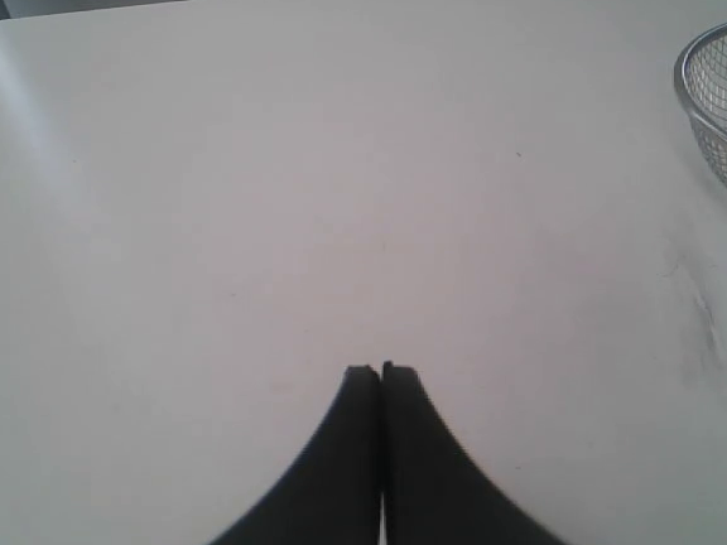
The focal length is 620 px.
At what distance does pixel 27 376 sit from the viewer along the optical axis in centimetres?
30.5

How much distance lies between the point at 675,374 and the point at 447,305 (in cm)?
10.7

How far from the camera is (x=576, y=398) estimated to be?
0.273 metres

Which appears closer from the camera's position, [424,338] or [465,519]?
[465,519]

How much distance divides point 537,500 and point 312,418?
9.8 cm

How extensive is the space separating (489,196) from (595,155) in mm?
82

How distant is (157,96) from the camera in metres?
0.512

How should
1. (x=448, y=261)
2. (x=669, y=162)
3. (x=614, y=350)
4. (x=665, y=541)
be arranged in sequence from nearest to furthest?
(x=665, y=541) → (x=614, y=350) → (x=448, y=261) → (x=669, y=162)

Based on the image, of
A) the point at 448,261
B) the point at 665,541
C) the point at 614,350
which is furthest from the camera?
the point at 448,261

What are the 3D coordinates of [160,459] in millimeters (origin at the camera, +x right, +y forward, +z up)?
(-85, 267, -78)

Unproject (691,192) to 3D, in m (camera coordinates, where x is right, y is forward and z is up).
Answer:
(0.195, 0.368, 0.048)

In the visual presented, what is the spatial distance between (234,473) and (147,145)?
282 mm

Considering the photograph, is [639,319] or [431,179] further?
[431,179]

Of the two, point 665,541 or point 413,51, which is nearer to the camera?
point 665,541

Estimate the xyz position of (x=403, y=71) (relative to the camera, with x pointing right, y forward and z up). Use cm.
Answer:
(3.3, 51.3, 16.8)

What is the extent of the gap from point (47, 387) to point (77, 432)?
0.110 ft

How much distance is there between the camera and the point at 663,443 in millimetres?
255

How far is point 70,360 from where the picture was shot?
1.018 ft

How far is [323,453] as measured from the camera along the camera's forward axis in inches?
3.40

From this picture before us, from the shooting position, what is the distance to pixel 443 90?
0.484 meters

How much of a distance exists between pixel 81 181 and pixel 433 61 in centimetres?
29.4

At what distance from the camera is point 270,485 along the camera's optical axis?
0.842ft

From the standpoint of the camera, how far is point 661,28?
20.89 inches
